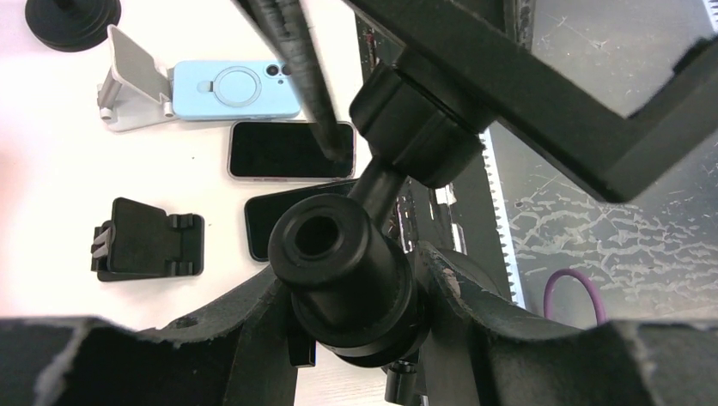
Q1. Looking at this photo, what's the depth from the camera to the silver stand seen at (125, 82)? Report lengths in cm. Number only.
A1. 37.9

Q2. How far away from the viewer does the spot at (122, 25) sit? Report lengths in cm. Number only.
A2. 49.4

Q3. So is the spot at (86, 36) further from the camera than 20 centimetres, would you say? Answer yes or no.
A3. Yes

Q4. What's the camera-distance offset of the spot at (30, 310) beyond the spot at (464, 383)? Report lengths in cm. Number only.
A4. 33.6

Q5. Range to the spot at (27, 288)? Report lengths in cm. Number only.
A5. 41.7

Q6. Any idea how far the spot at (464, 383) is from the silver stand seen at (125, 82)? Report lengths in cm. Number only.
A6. 43.0

